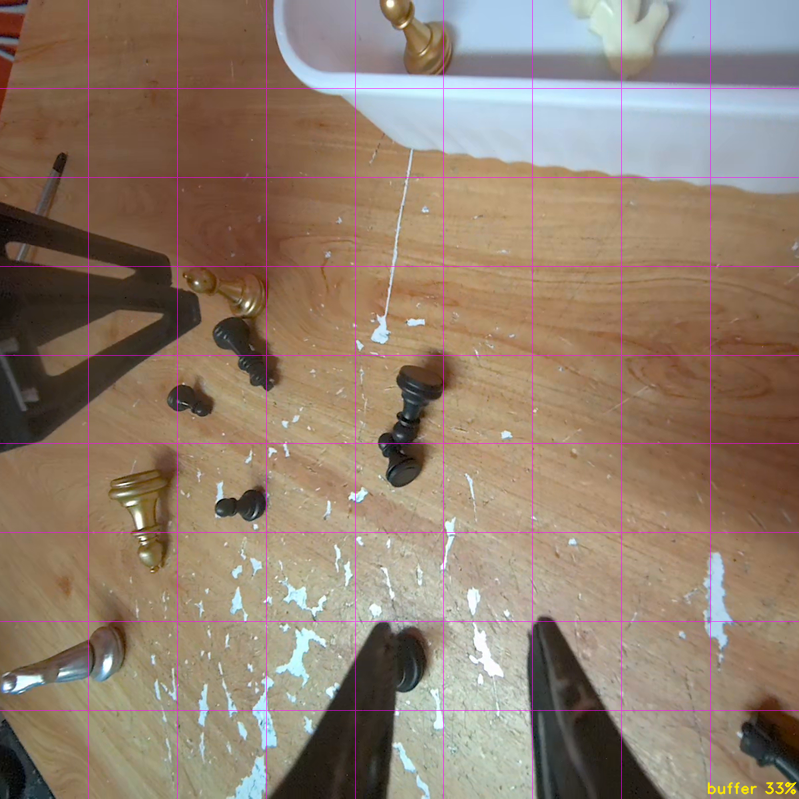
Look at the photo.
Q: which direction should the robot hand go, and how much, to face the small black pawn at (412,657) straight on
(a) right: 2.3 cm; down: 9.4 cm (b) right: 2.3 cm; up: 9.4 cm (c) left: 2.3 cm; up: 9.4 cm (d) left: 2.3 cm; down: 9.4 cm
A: d
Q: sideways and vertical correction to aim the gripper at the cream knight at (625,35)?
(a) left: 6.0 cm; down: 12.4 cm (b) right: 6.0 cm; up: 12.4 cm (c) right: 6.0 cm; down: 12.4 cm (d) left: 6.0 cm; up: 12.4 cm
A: b
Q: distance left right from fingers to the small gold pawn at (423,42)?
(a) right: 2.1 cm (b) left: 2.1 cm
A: b
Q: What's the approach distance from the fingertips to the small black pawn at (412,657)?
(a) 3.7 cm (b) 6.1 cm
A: b
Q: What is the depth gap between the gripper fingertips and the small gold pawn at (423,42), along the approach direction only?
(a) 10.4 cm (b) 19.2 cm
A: b
